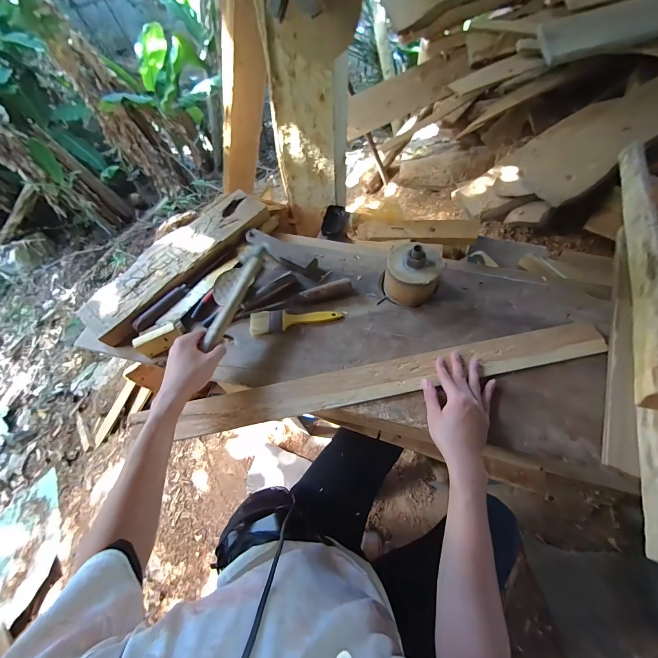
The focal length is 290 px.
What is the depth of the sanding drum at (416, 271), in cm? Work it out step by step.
Edge pixels: (413, 242), (413, 307)
Real span parallel to the image plane ~ 12.4 cm
Apparent span = 307 - 242 = 65 px
Depth = focal length * real span / apparent span = 290 * 12.4 / 65 = 55.3 cm
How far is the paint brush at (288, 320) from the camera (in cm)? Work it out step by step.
Edge pixels: (249, 333), (343, 313)
Real span parallel to the image plane ~ 19.0 cm
Apparent span = sqrt((343 - 249)**2 + (333 - 313)**2) = 96 px
Depth = focal length * real span / apparent span = 290 * 19.0 / 96 = 57.4 cm
